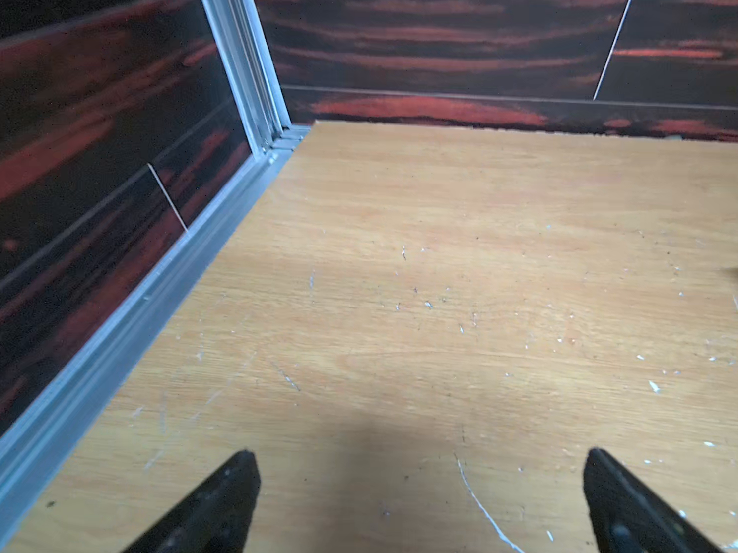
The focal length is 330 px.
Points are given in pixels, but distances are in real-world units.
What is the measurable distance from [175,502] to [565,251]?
32.6cm

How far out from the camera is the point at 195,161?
425mm

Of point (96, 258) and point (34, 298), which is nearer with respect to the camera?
point (34, 298)

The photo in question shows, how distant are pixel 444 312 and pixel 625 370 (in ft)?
0.425

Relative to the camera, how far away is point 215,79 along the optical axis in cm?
43.9

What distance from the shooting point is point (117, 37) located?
0.324m

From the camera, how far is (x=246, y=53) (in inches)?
17.74

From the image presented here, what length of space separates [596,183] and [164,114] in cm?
47.1

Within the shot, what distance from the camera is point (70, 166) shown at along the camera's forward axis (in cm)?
30.1

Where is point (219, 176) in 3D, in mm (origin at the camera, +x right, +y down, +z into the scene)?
(-189, -122, 465)

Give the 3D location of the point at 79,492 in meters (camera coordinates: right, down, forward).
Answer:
(-0.159, 0.113, 0.211)

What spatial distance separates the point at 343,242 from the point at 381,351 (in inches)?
4.69

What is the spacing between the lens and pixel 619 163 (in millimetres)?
368

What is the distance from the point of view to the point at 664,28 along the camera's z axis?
32.5cm

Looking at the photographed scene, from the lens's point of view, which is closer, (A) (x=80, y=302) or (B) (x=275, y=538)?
(B) (x=275, y=538)

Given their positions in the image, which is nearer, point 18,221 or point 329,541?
point 329,541

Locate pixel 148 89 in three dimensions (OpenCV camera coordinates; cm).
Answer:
(-21.2, -17.1, 35.9)

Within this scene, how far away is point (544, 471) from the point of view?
0.178 meters

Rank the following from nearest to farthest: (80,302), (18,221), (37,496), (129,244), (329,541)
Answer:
(329,541), (37,496), (18,221), (80,302), (129,244)

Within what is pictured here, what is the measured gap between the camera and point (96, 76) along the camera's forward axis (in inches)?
12.26

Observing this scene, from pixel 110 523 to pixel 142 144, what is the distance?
303mm

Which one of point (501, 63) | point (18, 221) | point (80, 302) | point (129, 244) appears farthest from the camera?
point (501, 63)

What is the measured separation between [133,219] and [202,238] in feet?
0.192
